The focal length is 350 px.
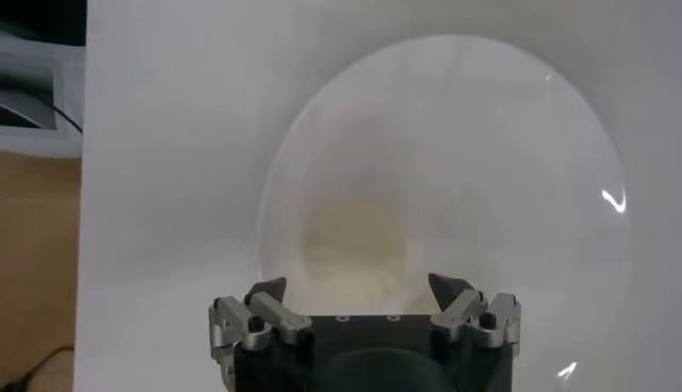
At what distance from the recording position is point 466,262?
29.8 cm

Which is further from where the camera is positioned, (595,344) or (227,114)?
(595,344)

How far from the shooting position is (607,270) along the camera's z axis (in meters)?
0.32

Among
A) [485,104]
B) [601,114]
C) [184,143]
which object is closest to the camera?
[184,143]

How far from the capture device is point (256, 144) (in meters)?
0.27

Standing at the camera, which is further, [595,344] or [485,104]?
[595,344]

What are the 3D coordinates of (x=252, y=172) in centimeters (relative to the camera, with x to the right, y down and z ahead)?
(-7.0, -2.3, 26.8)

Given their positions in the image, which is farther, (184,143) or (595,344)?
(595,344)

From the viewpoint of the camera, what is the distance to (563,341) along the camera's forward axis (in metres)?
0.32

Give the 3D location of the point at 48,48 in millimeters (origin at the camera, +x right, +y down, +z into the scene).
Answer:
(-563, -294, 663)

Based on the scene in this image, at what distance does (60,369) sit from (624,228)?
1344 millimetres

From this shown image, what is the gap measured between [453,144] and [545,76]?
92 millimetres

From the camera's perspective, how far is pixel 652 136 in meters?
0.33

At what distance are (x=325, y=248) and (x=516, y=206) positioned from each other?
0.17 meters

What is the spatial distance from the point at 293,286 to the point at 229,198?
82mm

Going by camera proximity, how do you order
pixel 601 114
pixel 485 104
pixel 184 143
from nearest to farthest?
pixel 184 143, pixel 485 104, pixel 601 114

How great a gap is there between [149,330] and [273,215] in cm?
12.8

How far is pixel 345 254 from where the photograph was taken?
0.28 m

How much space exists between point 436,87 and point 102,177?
0.26m

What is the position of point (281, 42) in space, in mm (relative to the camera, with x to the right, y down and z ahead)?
(-47, -123, 268)

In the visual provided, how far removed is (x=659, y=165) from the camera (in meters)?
0.33

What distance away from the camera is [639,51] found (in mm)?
319

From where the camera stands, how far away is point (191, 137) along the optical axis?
0.26 meters
